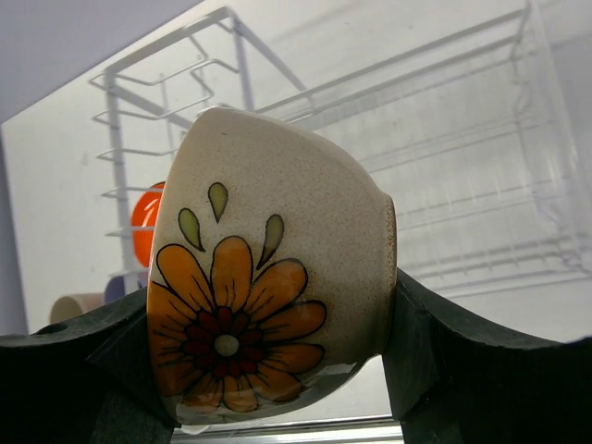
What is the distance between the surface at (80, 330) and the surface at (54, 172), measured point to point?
842 mm
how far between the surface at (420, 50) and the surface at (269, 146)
464 mm
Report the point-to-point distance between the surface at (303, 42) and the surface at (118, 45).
378 mm
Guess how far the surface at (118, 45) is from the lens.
682 mm
